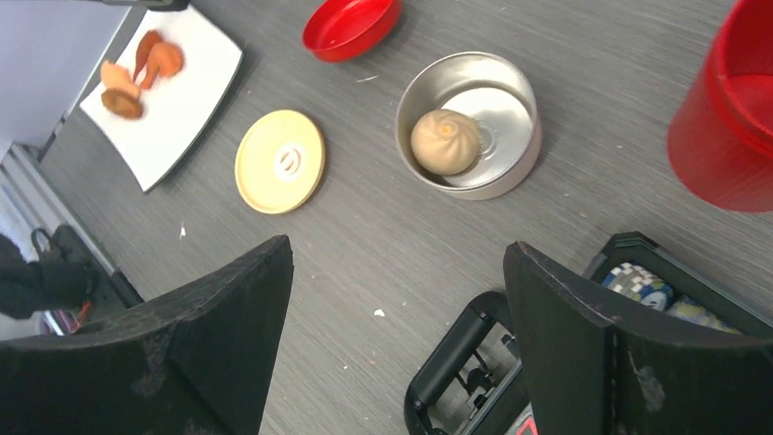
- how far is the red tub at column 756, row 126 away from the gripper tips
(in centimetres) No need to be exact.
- 18 centimetres.
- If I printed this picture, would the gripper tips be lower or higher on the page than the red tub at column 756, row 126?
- Lower.
